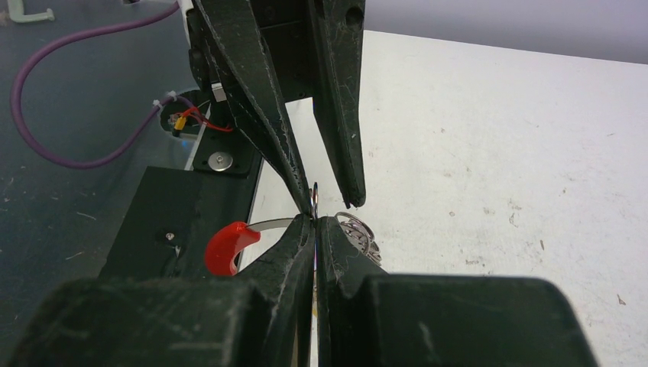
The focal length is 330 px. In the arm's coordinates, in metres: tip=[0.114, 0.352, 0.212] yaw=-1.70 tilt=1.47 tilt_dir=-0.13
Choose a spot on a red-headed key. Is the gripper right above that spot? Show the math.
Red-headed key: pixel (239, 235)
Where the gripper would land: (302, 323)
Error right in the picture ≈ -0.037 m
Error up in the picture ≈ 0.003 m
Picture right, in the arm's axes = (cos(yaw), sin(yaw)) = (cos(-1.70), sin(-1.70)) = (-0.129, -0.992)
Picture up, in the arm's axes = (-sin(yaw), cos(yaw)) = (0.992, -0.129)
Move = error right · picture right + error up · picture up = -0.037 · (-0.129, -0.992) + 0.003 · (0.992, -0.129) = (0.008, 0.036) m
Goal = tip + move = (0.114, 0.352) + (0.008, 0.036) = (0.122, 0.388) m
Length of the move = √(0.008² + 0.036²) = 0.037 m
Lined up (within 0.02 m)? 0.037 ≥ 0.02, so no
